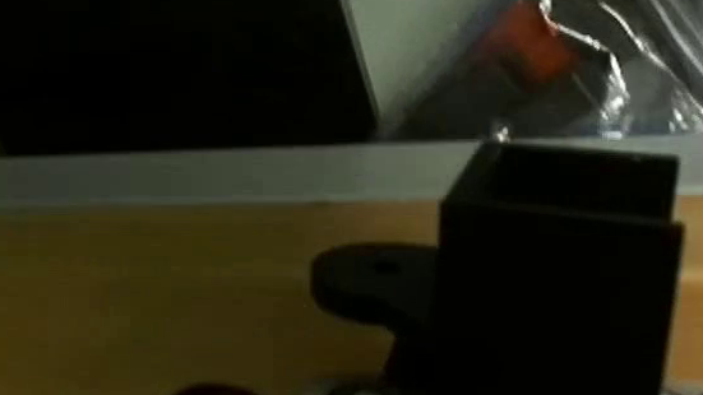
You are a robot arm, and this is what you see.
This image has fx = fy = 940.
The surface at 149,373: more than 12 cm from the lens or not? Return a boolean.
True

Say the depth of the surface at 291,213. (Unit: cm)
26.6

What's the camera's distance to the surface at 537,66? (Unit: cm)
32.4

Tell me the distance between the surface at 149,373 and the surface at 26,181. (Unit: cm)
8.5

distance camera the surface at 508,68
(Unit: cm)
32.8

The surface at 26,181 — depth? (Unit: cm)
30.5

